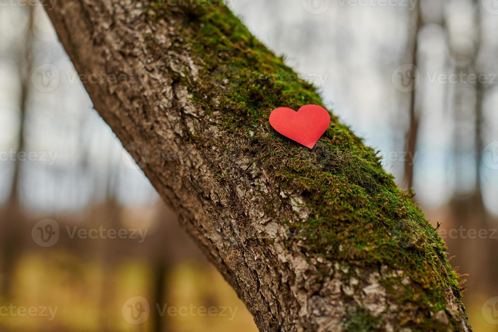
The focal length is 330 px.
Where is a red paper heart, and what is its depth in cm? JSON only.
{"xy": [301, 123], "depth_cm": 23.8}
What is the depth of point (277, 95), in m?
0.26
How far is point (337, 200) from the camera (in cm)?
21.9
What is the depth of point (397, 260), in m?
0.21
